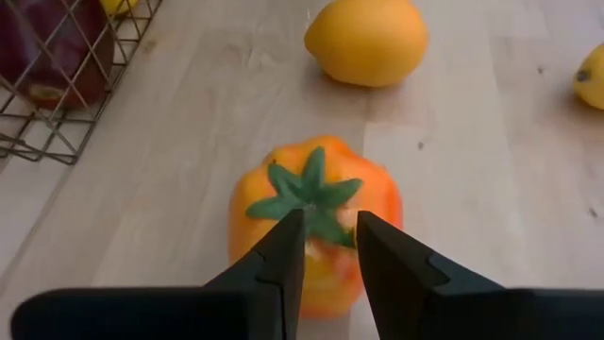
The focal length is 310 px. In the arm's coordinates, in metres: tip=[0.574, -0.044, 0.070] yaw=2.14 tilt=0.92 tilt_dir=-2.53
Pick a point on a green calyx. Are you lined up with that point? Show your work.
Green calyx: at (307, 193)
Where the gripper would land if lowered straight down: (334, 226)
Offset right in the picture ≈ -0.010 m
Offset up in the picture ≈ 0.014 m
Picture right, in the arm's axes = (cos(yaw), sin(yaw)) = (cos(2.14), sin(2.14)) = (-0.539, 0.842)
Picture up, in the arm's axes = (-sin(yaw), cos(yaw)) = (-0.842, -0.539)
Move = offset right · picture right + offset up · picture up = -0.010 · (-0.539, 0.842) + 0.014 · (-0.842, -0.539) = (-0.006, -0.016) m
Goal = tip + move = (0.574, -0.044) + (-0.006, -0.016) = (0.568, -0.060) m
Distance to move = √((-0.006)² + (-0.016)²) = 0.017 m
Lined up (within 0.02 m)? 0.017 < 0.02, so yes
